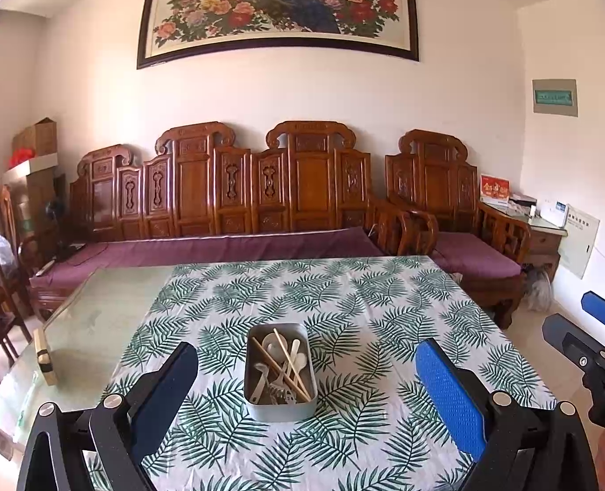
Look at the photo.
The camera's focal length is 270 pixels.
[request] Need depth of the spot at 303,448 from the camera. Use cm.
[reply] 34.0
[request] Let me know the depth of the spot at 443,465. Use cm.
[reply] 27.8
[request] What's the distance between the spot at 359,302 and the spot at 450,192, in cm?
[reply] 129.9
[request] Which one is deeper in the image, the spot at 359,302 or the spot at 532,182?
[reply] spot at 532,182
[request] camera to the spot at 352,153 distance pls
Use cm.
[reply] 153.4
